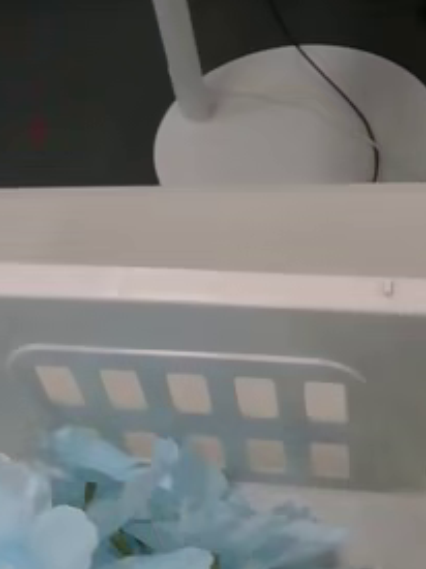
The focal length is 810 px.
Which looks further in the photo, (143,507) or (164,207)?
(164,207)

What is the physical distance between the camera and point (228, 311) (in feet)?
0.873

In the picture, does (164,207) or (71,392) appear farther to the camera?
(164,207)

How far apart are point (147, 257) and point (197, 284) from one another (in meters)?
0.178

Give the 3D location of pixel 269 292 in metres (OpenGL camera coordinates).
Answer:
(0.019, -0.003, -0.263)

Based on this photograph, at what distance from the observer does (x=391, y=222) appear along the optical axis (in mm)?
433

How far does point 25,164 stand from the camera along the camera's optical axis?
1.671 metres

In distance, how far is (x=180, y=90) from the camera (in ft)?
4.976

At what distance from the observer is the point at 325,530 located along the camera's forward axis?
0.830ft

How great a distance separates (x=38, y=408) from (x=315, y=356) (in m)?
0.119

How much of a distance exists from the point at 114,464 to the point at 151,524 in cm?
4.5

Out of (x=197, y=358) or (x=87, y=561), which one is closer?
(x=87, y=561)

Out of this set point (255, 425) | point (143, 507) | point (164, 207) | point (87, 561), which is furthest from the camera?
point (164, 207)

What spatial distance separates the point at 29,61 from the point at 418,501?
1738mm

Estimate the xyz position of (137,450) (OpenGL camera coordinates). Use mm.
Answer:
(-30, -68, -337)

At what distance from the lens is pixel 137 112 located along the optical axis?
1.711 meters

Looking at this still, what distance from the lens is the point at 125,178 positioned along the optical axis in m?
1.598

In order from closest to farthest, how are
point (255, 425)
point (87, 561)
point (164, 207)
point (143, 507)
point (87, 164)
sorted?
point (87, 561) < point (143, 507) < point (255, 425) < point (164, 207) < point (87, 164)

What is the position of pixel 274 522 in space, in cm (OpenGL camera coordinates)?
(1.9, -7.4, -25.1)

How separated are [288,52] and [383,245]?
1.309m

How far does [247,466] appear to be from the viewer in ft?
1.090

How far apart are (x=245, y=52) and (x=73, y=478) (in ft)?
5.171

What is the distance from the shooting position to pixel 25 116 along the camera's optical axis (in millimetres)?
1763
